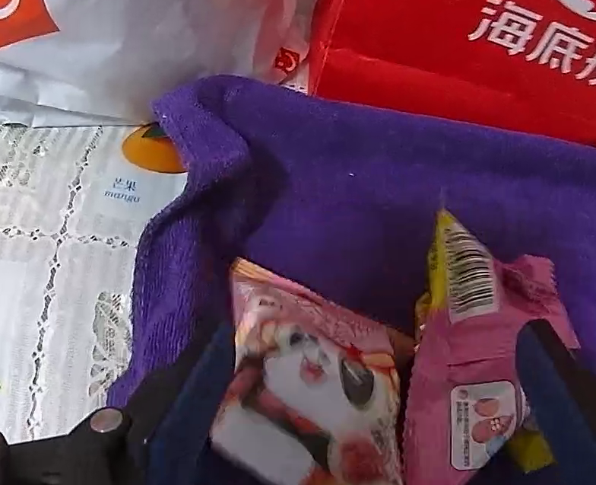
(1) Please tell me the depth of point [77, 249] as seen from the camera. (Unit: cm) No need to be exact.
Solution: Approximately 19 cm.
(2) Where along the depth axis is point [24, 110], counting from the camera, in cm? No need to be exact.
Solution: Estimated at 21 cm.
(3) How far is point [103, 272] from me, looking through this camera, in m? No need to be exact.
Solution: It's roughly 0.19 m from the lens.
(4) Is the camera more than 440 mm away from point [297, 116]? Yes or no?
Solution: No.
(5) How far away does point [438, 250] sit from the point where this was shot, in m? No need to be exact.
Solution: It's 0.16 m away.
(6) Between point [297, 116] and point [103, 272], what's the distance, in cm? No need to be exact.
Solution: Looks like 11 cm.
